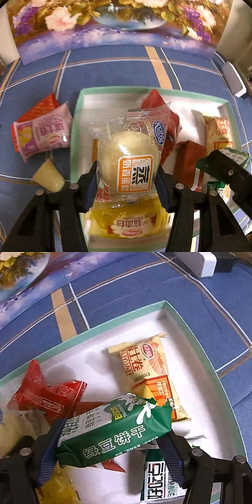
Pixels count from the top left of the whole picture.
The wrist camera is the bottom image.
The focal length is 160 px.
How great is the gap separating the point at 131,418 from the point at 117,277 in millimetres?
271

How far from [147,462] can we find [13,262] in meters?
0.377

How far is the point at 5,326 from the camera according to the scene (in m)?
0.285

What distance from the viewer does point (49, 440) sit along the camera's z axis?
3.15 inches

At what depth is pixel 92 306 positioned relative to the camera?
0.242 meters

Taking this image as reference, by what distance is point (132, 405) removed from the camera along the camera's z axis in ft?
0.308

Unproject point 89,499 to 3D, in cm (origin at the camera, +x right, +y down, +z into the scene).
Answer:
(-4.0, 14.9, 15.1)

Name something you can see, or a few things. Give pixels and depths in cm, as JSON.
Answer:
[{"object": "green-white pack", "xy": [158, 480], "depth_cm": 12.4}, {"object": "white box", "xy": [192, 256], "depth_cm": 20.5}, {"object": "flower painting", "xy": [2, 258], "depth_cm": 16.6}, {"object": "yellow-orange roll packet", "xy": [148, 371], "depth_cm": 14.5}, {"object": "tray", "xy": [192, 339], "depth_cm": 16.6}, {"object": "green biscuit pack", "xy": [119, 434], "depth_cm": 8.5}]

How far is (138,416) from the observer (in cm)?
8.6

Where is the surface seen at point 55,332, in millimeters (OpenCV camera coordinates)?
(-116, -76, 240)

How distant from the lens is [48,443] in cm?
7.7

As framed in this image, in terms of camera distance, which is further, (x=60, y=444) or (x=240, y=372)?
(x=240, y=372)

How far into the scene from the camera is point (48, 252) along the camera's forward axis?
206mm

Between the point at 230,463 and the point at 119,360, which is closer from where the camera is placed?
the point at 230,463

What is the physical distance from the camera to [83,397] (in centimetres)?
19.3

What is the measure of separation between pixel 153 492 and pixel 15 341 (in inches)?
13.18

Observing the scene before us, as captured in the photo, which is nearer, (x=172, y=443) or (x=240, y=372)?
(x=172, y=443)

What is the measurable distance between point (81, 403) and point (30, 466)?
0.343 ft
